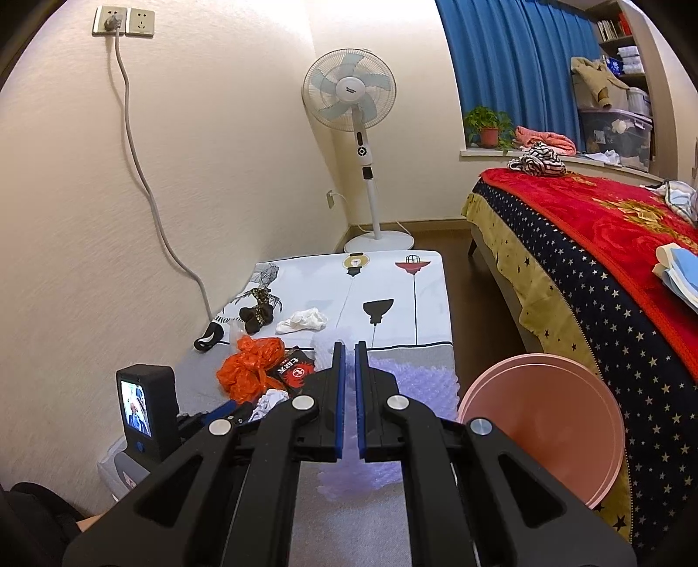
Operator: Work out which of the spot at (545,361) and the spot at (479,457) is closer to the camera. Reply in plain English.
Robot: The spot at (479,457) is closest.
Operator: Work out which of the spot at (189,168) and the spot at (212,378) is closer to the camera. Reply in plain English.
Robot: The spot at (212,378) is closest.
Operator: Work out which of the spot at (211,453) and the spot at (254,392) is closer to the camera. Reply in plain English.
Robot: The spot at (211,453) is closest.
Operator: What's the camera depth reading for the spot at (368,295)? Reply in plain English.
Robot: The spot at (368,295) sits about 51.9 cm away.
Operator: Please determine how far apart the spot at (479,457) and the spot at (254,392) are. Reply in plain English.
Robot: My estimate is 32.8 cm.
